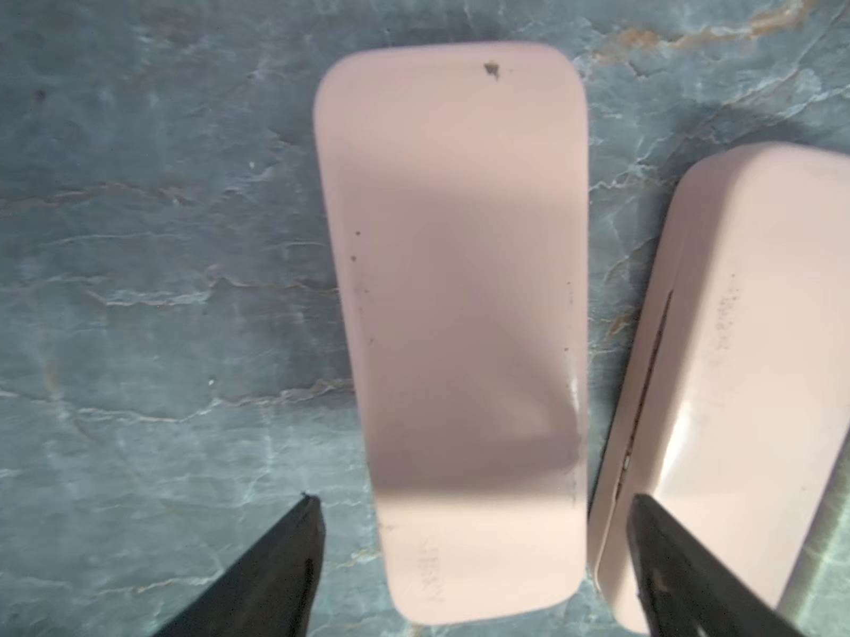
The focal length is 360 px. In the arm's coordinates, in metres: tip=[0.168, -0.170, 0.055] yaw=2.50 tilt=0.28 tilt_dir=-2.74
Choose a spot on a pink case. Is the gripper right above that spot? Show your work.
Pink case: pixel (450, 131)
Spot straight below the gripper: (462, 490)
Error right in the image ≈ -0.001 m
Error up in the image ≈ 0.092 m
Image right, in the arm's axes = (cos(yaw), sin(yaw)) = (cos(2.50), sin(2.50)) = (-0.801, 0.598)
Image up, in the arm's axes = (-sin(yaw), cos(yaw)) = (-0.598, -0.801)
Move = error right × image right + error up × image up = -0.001 × (-0.801, 0.598) + 0.092 × (-0.598, -0.801) = (-0.054, -0.074) m
New position = tip + move = (0.168, -0.170) + (-0.054, -0.074) = (0.114, -0.244) m
Length of the move = √((-0.054)² + (-0.074)²) = 0.092 m
Lined up (within 0.02 m)? 0.092 ≥ 0.02, so no
